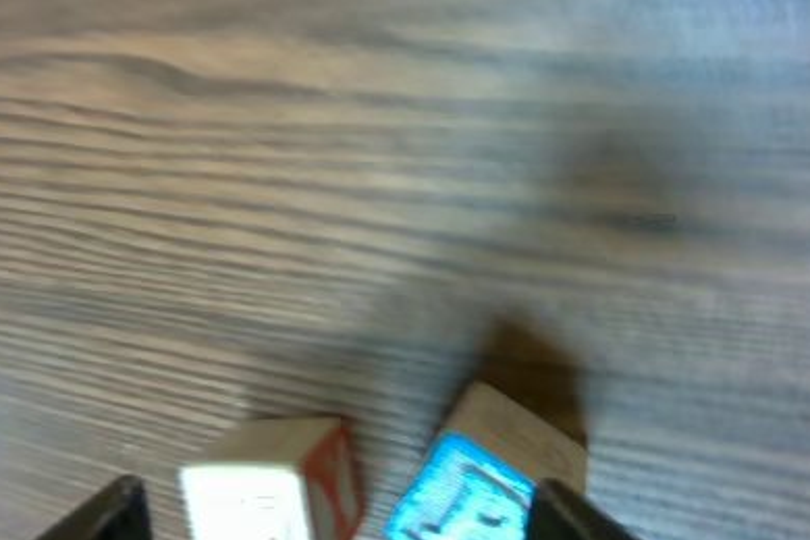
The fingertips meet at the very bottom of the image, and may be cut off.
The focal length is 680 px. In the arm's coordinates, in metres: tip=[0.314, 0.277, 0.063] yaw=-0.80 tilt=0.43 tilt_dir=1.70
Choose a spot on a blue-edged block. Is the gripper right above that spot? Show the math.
Blue-edged block: at (462, 509)
Going straight down, the gripper lands at: (439, 366)
Error right in the picture ≈ 0.012 m
Error up in the picture ≈ -0.017 m
Picture right, in the arm's axes = (cos(yaw), sin(yaw)) = (cos(-0.80), sin(-0.80)) = (0.697, -0.717)
Picture up, in the arm's axes = (-sin(yaw), cos(yaw)) = (0.717, 0.697)
Move = error right × picture right + error up × picture up = 0.012 × (0.697, -0.717) + (-0.017) × (0.717, 0.697) = (-0.004, -0.020) m
New position = tip + move = (0.314, 0.277) + (-0.004, -0.020) = (0.310, 0.257) m
Length of the move = √((-0.004)² + (-0.020)²) = 0.02040 m
Lined up (within 0.02 m)? 0.02040 ≥ 0.02, so no
